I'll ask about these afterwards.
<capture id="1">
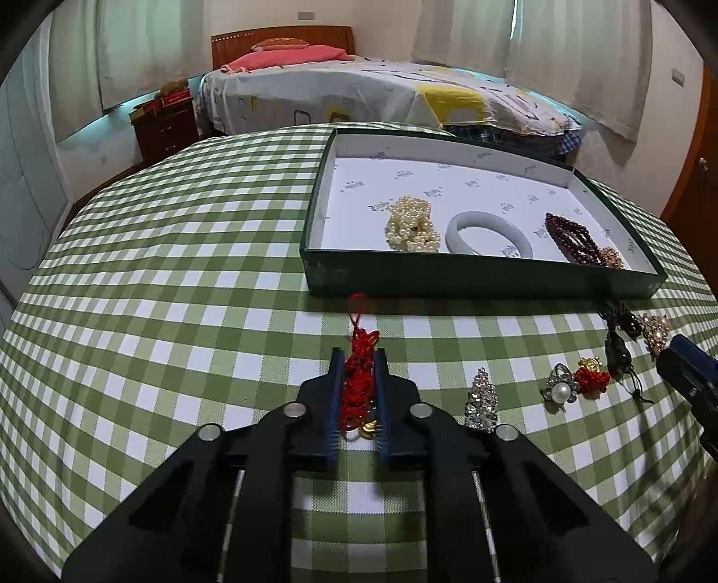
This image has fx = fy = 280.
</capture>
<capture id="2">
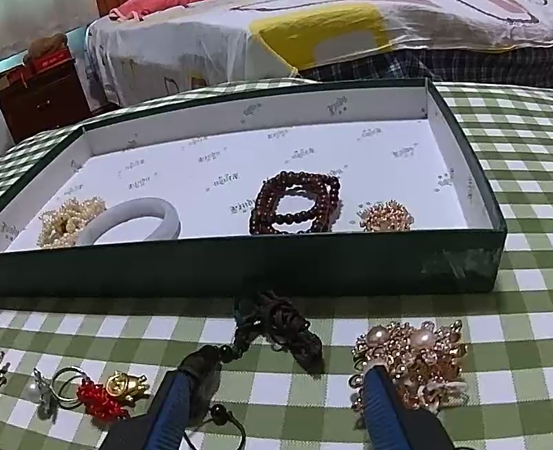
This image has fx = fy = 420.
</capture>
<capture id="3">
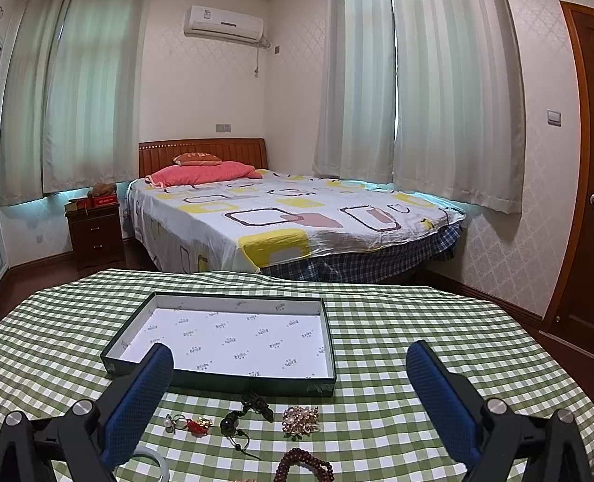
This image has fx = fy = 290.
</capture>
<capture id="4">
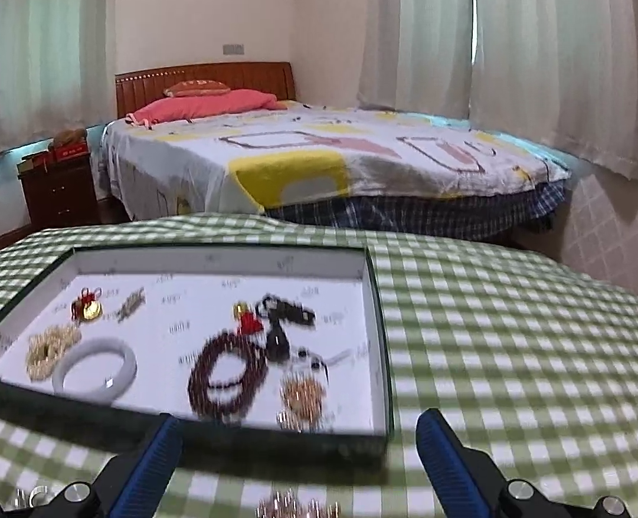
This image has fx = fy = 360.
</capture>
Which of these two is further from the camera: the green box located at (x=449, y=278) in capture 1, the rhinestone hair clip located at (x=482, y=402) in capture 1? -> The green box.
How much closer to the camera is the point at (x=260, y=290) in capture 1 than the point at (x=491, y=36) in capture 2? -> 0.539 metres.
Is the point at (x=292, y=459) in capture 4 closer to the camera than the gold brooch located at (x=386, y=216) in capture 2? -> Yes.
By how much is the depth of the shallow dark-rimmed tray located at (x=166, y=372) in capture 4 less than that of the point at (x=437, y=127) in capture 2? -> 0.062 metres.
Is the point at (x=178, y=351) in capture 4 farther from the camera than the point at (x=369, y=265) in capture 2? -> Yes.
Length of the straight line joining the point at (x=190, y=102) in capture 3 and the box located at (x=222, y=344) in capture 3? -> Around 2.715 metres.
